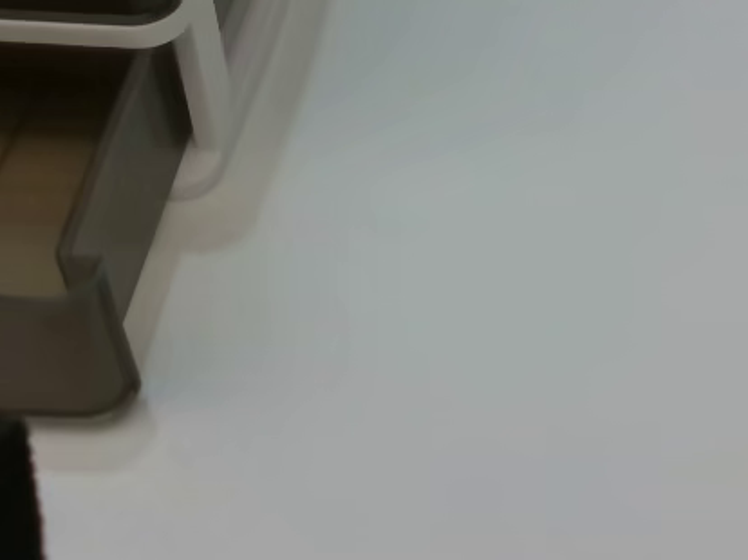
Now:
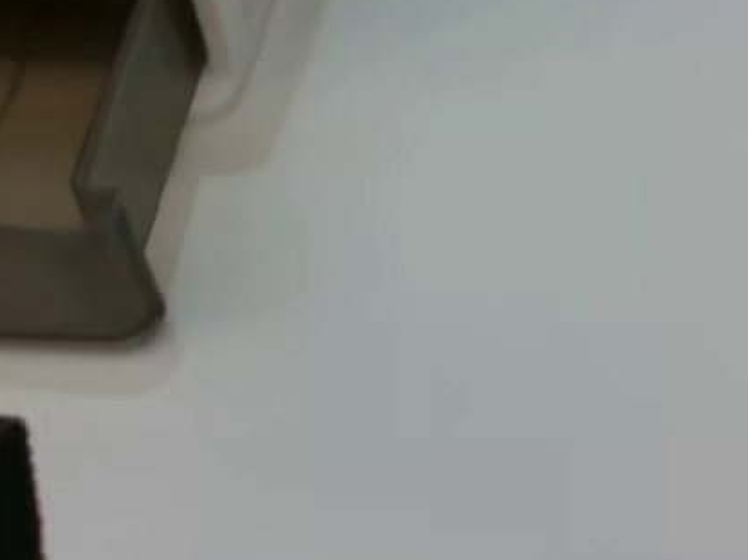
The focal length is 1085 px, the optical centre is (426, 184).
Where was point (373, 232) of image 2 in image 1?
[355, 305]
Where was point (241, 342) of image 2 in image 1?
[220, 416]
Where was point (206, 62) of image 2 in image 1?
[191, 136]
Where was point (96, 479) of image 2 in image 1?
[69, 557]
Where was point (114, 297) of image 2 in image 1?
[94, 368]
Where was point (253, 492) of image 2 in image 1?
out of view
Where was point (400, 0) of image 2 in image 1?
[384, 78]
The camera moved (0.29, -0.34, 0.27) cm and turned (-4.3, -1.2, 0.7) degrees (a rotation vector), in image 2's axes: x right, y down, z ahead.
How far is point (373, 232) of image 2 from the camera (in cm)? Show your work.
Same point in image 1: (355, 305)
Lens distortion: small
With the camera's turn undone = (355, 305) rotated by (4.3, 1.2, -0.7) degrees = (379, 224)
Shift in y = 224 − 232 = -8 px, too small to triangulate
Depth ≈ 46.3 cm
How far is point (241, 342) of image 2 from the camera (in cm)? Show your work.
Same point in image 1: (220, 416)
Lens distortion: small
With the camera's turn undone = (220, 416) rotated by (4.3, 1.2, -0.7) degrees = (248, 334)
Shift in y = 334 − 342 = -8 px, too small to triangulate
Depth ≈ 43.0 cm
